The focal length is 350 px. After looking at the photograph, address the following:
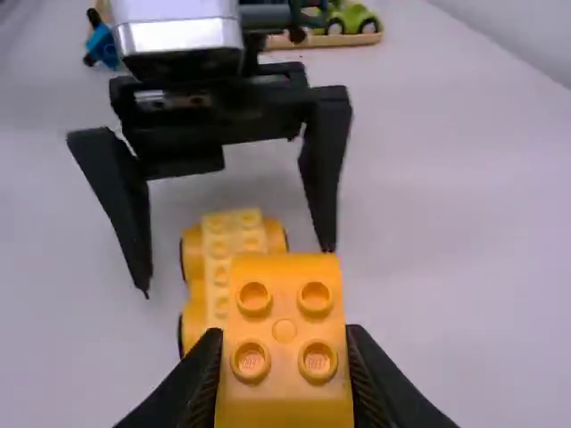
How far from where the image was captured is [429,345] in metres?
0.185

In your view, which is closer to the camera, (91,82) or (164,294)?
(164,294)

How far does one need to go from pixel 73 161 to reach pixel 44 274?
0.357 feet

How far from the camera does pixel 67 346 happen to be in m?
0.176

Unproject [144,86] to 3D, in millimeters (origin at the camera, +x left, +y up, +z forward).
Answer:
(69, 64, 168)

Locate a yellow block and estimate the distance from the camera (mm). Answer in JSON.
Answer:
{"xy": [284, 312], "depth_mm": 93}

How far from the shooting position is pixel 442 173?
0.286 metres

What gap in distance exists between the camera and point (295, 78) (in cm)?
18.0

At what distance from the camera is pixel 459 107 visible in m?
0.364

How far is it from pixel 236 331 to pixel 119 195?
10.4 centimetres

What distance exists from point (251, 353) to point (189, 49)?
0.327 feet

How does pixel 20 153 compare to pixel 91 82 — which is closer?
pixel 20 153

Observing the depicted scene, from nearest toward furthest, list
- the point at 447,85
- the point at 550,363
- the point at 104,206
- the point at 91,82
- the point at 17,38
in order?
the point at 104,206
the point at 550,363
the point at 91,82
the point at 447,85
the point at 17,38

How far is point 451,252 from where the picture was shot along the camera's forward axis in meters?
0.229

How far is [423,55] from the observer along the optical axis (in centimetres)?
45.3

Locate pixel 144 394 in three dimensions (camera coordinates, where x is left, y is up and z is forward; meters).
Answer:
(0.067, -0.083, 0.163)

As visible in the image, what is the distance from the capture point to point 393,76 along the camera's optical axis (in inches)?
16.02

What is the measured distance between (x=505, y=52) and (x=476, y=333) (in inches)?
17.96
